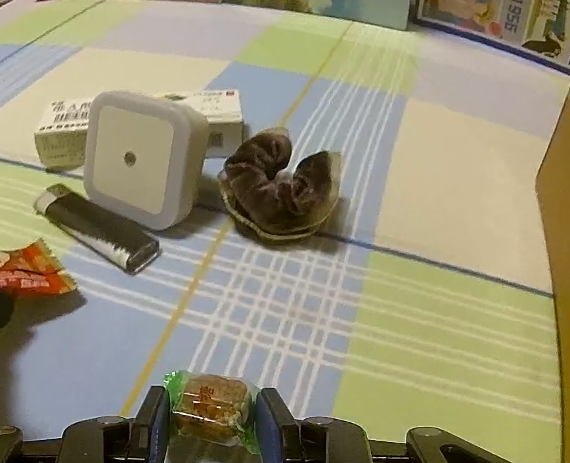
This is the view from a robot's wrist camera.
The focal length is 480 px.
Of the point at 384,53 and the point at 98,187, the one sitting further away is the point at 384,53.
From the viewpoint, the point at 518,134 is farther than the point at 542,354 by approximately 14.5 centimetres.
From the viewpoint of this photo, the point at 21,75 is 37.4 centimetres away.
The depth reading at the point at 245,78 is 37.5 centimetres.
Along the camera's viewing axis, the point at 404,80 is 39.9 centimetres out.
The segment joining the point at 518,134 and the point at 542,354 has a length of 20.7 centimetres.
